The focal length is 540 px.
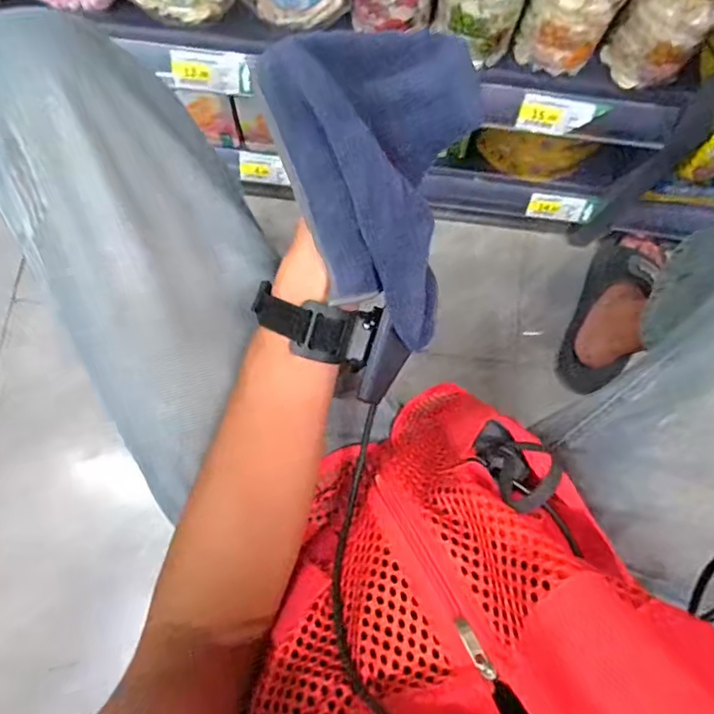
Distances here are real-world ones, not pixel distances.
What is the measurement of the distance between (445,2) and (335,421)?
0.420 meters

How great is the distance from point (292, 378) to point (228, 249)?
101 millimetres

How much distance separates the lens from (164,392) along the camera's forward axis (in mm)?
358

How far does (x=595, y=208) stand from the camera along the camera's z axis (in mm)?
769

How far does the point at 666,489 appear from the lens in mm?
404

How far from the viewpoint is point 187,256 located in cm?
34.8

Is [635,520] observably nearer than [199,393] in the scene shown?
No

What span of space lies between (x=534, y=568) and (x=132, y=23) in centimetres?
64.4

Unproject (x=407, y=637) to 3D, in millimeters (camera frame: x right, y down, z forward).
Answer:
(28, 158, 310)

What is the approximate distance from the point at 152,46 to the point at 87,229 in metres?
0.370

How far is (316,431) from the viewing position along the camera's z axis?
0.360m

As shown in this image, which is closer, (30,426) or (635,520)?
(635,520)

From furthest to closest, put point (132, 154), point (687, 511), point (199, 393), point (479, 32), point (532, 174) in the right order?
point (532, 174) → point (479, 32) → point (687, 511) → point (199, 393) → point (132, 154)

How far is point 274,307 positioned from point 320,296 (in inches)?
1.21

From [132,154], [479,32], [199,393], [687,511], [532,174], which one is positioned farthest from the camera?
[532,174]

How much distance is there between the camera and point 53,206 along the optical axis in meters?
0.318

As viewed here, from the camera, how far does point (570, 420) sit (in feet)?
1.568

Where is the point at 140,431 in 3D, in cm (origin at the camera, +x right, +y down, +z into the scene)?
(-15.1, 5.2, 37.3)

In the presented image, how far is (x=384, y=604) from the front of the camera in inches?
12.55

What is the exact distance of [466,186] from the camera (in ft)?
2.523

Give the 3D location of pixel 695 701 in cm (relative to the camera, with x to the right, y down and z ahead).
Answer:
(13.0, 13.3, 21.7)

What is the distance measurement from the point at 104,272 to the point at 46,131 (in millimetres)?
85
